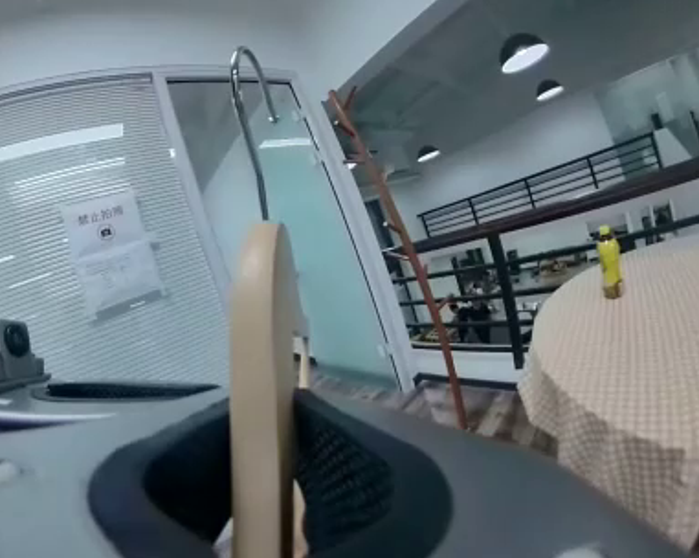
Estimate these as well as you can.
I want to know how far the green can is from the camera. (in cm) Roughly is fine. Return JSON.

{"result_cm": null}

Find the distance between point (x=193, y=325) and the camera. (in cm) Roughly is fine. Return JSON.

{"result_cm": 110}

Any paper notice in view? Return JSON.

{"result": true}

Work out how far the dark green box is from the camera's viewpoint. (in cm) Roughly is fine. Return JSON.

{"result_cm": null}

From this vantage point, how far off is point (x=166, y=368)? (in cm) Roughly is fine. Return JSON.

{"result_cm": 100}

